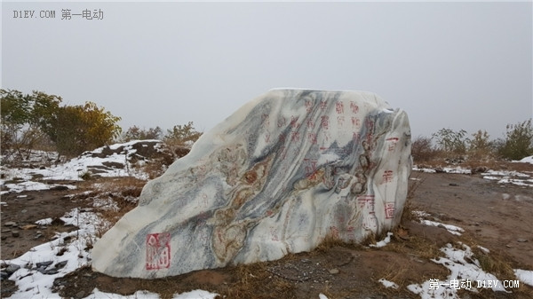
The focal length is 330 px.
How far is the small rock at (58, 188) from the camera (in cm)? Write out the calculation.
Opposite edges: (50, 188), (68, 188)
Physical size ≈ 37.3 cm
Size in the image = 68 - 50 = 18 px
Distance from the camera = focal length × physical size / size in the image = 330 × 37.3 / 18 = 683.8 cm
